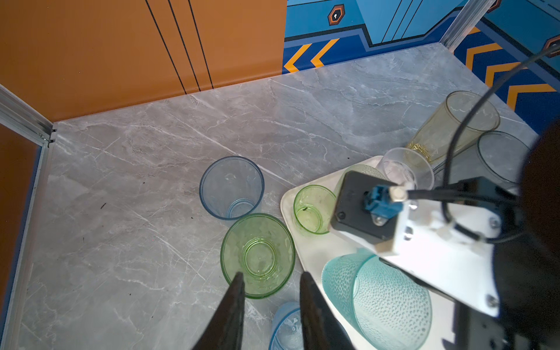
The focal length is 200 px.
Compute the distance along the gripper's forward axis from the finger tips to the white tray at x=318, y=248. about 0.196 m
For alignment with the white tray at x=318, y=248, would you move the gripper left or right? right
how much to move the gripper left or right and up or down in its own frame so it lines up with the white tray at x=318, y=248 0.084 m to the right, then 0.187 m down
